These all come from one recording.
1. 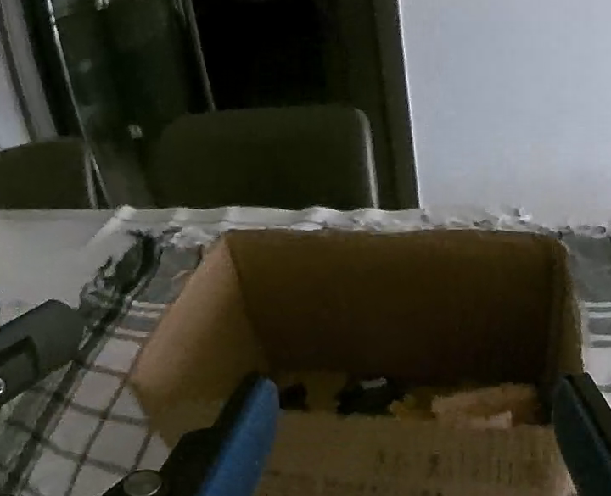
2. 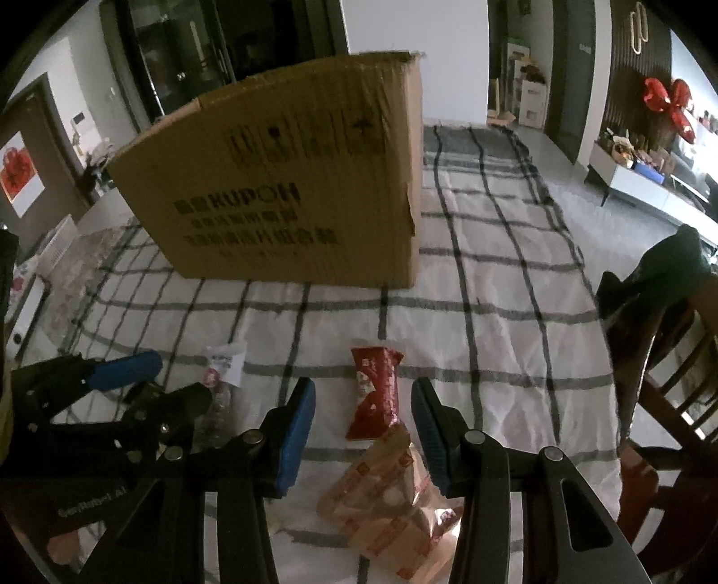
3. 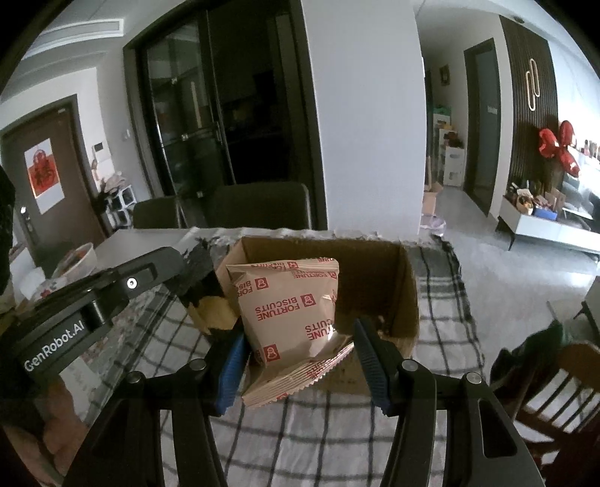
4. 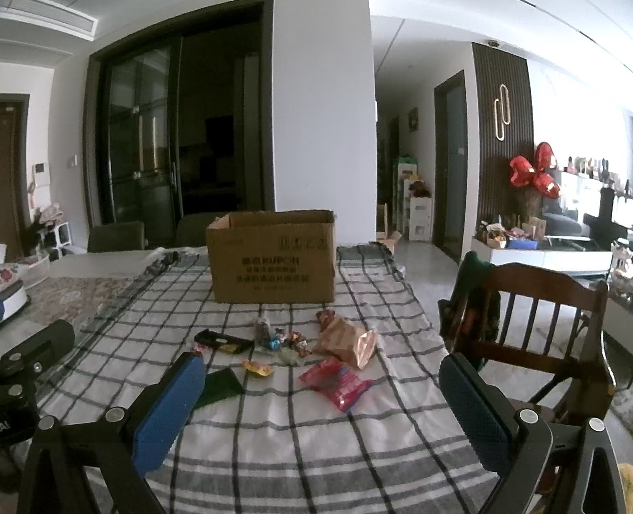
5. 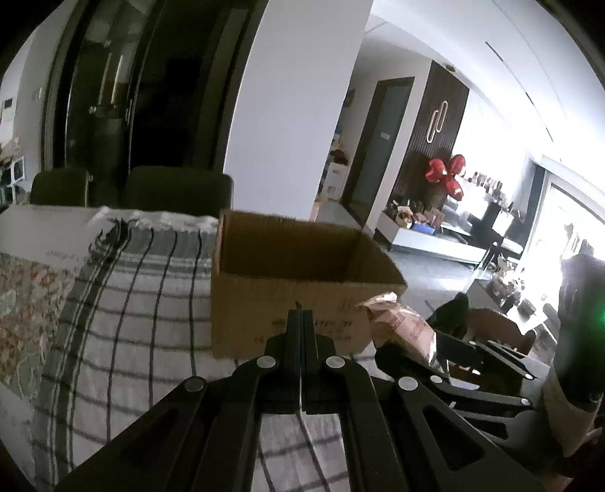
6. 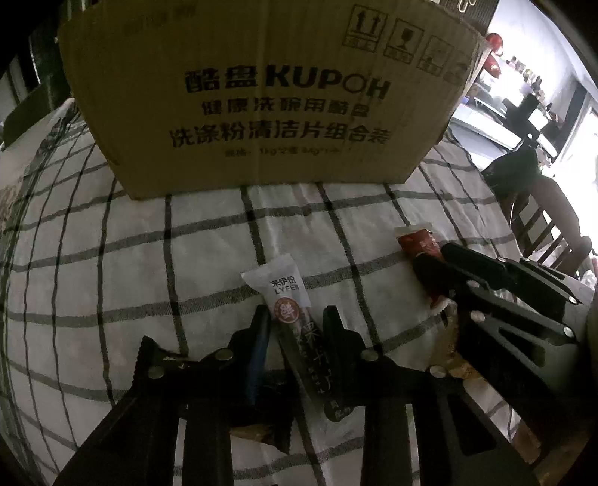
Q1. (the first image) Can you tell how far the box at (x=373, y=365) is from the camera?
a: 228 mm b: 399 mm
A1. b

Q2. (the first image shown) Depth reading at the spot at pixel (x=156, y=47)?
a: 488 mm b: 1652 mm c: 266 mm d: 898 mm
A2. b

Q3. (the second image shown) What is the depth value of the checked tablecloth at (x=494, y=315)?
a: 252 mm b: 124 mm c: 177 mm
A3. c

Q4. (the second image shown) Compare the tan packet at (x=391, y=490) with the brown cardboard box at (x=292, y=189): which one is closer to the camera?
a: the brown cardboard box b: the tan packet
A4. b

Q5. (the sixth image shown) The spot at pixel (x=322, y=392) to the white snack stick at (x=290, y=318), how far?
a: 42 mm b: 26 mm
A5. a

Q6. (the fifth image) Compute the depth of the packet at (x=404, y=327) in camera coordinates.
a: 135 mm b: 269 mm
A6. a

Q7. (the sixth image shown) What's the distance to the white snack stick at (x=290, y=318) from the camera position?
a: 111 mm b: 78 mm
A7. a

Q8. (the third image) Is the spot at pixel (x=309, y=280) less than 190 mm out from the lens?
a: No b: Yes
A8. b

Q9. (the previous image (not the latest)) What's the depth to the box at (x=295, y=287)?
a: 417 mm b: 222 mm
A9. b

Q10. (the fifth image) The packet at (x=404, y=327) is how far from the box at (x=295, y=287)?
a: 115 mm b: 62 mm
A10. a

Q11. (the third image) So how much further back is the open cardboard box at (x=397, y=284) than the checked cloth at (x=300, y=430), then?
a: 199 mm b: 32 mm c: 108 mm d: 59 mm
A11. d

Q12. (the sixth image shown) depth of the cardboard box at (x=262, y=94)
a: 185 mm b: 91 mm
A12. b

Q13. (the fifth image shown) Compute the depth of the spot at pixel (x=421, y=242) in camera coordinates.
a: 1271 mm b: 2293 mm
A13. b

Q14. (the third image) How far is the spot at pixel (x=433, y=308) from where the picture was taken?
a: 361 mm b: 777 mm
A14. a

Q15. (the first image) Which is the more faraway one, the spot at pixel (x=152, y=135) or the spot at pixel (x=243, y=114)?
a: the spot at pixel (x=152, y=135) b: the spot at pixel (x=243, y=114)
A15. a

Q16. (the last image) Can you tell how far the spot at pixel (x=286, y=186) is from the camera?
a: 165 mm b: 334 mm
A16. a

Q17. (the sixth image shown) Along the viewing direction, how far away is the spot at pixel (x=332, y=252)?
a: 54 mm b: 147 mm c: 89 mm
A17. b

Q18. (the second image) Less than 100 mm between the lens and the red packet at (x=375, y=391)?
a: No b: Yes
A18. a

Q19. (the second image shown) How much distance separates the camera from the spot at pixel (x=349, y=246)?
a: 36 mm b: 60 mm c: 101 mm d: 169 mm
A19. d

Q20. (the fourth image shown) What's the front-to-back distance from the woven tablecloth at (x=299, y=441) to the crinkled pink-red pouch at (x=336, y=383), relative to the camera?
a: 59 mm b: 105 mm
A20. a

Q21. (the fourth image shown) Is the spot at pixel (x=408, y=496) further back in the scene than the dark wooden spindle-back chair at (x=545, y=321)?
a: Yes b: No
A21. b

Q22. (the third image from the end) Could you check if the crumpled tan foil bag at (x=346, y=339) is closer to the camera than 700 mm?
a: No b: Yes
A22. b

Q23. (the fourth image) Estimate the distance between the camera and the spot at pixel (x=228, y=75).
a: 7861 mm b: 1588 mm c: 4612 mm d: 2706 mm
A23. b

